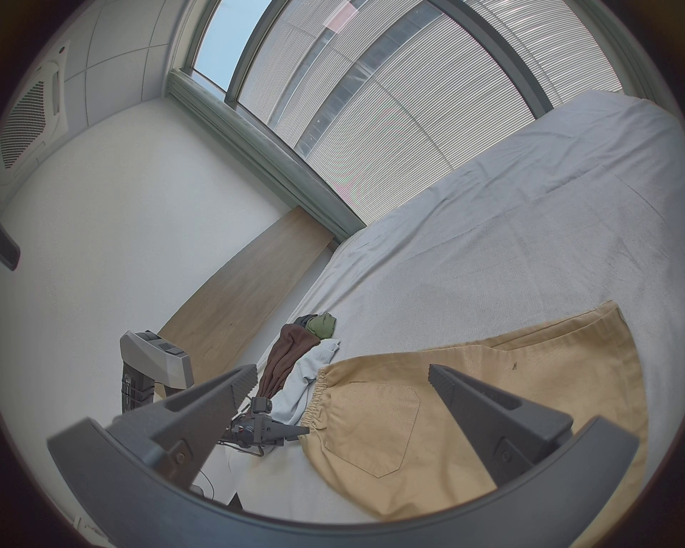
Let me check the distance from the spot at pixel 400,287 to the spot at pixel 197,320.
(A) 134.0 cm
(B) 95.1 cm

B

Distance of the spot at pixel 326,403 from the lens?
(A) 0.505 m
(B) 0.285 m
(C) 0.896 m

B

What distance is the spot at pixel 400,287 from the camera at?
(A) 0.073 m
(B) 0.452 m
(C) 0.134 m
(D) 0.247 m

B

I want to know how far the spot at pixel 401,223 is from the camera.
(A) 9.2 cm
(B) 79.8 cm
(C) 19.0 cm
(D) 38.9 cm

B

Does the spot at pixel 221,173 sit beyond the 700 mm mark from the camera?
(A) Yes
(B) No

A

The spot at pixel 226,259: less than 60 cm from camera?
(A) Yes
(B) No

B

